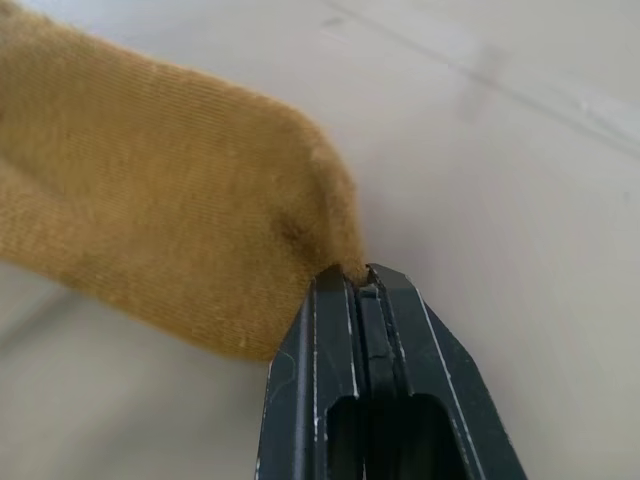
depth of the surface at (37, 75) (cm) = 12.0
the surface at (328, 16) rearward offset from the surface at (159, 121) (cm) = 6.5
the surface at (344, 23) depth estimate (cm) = 17.7
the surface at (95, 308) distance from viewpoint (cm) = 9.5
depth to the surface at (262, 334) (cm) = 9.1
